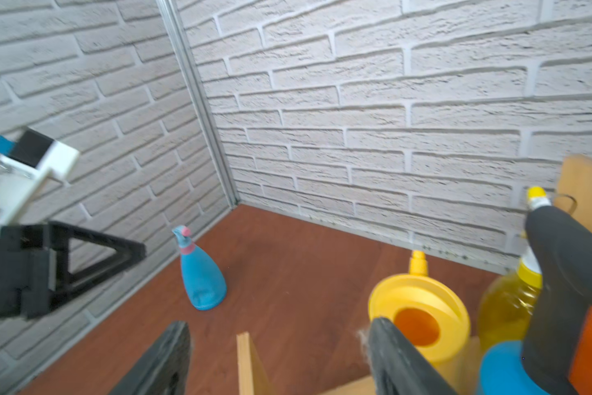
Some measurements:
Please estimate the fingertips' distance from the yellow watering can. approximately 26 cm
